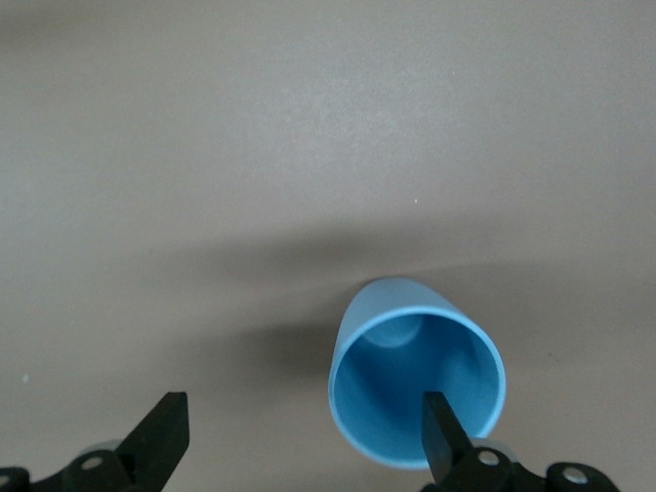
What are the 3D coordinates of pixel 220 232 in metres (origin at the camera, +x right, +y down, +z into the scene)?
(-0.073, -0.012, 0.265)

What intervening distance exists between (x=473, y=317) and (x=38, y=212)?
0.993 feet

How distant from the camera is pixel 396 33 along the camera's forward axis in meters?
0.236

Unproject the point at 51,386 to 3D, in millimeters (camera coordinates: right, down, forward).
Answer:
(-207, 101, 292)

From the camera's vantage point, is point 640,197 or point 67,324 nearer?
point 640,197

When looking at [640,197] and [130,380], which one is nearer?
[640,197]

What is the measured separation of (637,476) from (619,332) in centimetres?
11.9

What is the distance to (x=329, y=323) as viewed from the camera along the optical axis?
277mm

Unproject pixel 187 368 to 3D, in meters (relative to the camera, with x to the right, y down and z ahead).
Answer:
(-0.104, 0.085, 0.286)

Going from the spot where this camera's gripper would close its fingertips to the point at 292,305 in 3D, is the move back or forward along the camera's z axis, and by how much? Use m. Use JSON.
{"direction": "forward", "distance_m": 0.110}

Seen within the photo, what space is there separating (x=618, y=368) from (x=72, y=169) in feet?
1.304

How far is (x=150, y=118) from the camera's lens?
25.0 cm

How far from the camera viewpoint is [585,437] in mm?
291

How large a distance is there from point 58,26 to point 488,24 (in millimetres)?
258

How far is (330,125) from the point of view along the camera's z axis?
249 millimetres

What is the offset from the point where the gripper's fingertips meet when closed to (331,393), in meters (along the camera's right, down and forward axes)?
(0.011, 0.003, 0.018)

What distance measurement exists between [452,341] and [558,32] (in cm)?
19.6

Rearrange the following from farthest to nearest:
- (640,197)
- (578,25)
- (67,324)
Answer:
(67,324), (640,197), (578,25)

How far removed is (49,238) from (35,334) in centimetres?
7.4

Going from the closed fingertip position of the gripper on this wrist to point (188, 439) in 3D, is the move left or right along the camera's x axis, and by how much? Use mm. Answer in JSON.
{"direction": "left", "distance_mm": 44}

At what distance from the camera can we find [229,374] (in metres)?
0.286

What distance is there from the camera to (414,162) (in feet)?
0.828

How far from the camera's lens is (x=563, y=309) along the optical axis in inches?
10.64

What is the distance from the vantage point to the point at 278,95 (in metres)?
0.245

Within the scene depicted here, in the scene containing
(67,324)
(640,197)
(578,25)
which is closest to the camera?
(578,25)

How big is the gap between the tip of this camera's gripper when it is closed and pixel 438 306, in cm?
7.6

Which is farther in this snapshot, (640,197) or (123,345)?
(123,345)
